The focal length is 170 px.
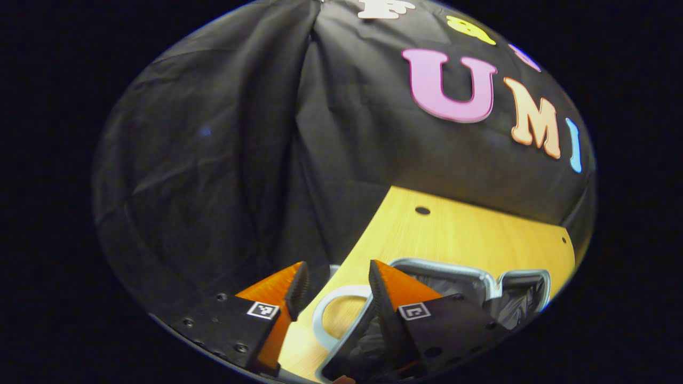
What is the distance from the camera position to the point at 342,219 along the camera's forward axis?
2.688ft

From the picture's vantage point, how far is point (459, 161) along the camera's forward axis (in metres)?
0.469

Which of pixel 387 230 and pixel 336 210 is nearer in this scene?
pixel 387 230

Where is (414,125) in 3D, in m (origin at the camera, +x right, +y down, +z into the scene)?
(0.243, -0.263, 0.482)

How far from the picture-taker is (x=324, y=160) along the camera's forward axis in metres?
0.687

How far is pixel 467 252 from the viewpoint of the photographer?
31.5 cm

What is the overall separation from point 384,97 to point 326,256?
915 millimetres

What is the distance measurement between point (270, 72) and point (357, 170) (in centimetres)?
56.2

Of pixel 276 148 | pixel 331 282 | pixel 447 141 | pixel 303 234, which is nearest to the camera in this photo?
pixel 331 282

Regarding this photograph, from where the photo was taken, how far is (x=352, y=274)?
29.7 cm

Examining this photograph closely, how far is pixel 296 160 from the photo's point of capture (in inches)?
26.67

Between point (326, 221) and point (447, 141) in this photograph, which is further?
point (326, 221)

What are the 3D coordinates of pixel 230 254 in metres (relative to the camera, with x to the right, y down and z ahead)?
(-0.368, 0.224, 0.448)

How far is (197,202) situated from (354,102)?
61.9 cm

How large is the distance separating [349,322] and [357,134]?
63.2cm

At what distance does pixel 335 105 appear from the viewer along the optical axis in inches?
22.06

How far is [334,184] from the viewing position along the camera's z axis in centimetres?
73.8

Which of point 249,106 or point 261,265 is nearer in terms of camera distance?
point 249,106

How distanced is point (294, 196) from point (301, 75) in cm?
58.5

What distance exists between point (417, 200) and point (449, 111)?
36.6cm

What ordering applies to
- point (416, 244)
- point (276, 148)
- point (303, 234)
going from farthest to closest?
point (303, 234) > point (276, 148) > point (416, 244)

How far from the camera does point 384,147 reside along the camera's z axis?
578 mm

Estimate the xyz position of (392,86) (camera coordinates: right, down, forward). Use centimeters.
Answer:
(17.2, -41.1, 43.8)
